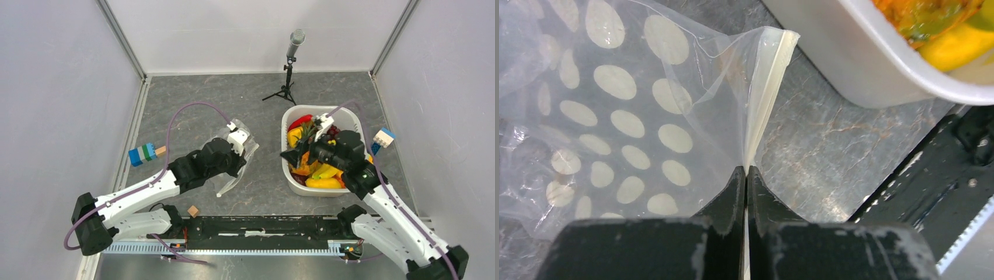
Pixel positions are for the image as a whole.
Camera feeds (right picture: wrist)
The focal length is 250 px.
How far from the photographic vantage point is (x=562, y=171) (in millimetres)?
274

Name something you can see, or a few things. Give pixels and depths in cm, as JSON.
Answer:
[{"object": "zipper", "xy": [770, 83], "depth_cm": 12.9}]

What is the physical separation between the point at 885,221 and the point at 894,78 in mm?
188

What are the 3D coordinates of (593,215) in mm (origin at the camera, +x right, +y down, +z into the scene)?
(-166, 83, 275)

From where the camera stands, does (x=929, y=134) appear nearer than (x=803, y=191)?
No

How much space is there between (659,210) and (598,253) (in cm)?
27.0

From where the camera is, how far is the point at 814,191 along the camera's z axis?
0.306 metres

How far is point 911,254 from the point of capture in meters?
0.030

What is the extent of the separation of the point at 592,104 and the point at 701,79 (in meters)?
0.126

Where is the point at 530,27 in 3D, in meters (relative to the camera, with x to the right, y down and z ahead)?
(-0.242, -0.126, 0.285)

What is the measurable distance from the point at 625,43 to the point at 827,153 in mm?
275

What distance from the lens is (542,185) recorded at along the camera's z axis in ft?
0.889

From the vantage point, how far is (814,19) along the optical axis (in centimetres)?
23.2

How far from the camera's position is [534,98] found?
28.1cm

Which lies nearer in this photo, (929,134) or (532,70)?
(532,70)

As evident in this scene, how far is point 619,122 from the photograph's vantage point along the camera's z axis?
288 mm

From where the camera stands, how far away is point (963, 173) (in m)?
0.328
